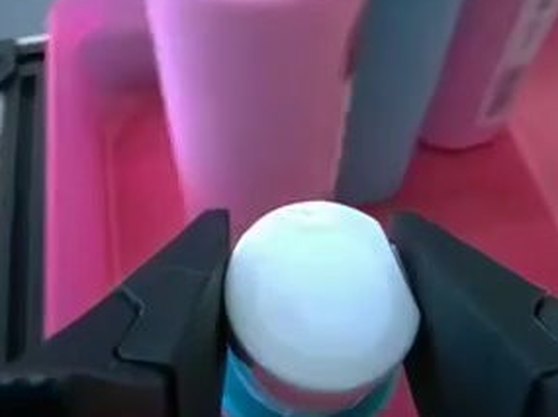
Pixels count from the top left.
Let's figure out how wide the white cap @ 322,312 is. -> 1.0 inches.
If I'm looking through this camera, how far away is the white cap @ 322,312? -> 3.3 inches.
